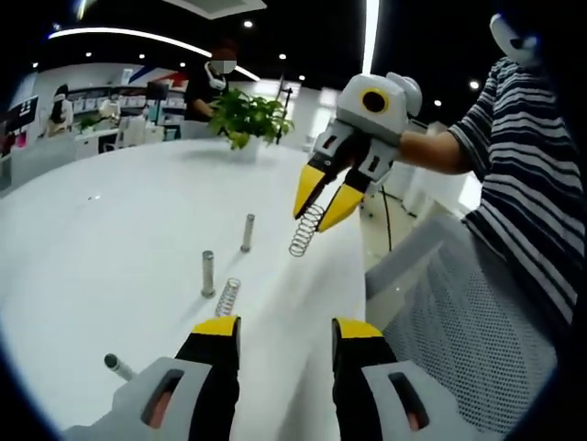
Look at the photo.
Input: The spot at 297,388 or the spot at 236,152, farther from camera?
Output: spot at 236,152
Input: The spot at 415,290 or the spot at 229,306, farther from camera?
Output: spot at 415,290
Input: Depth to the spot at 398,293, please. (Unit: inches) Number only.
Output: 10
Input: How far is the spot at 415,290 from the spot at 178,237 (inches)? Number only.
Output: 14
Input: How far away does the spot at 297,266 sit from the point where this was shot (inches)? Number only.
Output: 11
Input: Find the distance between the spot at 178,237 and the camera. (Unit: inches) Number only.
Output: 10
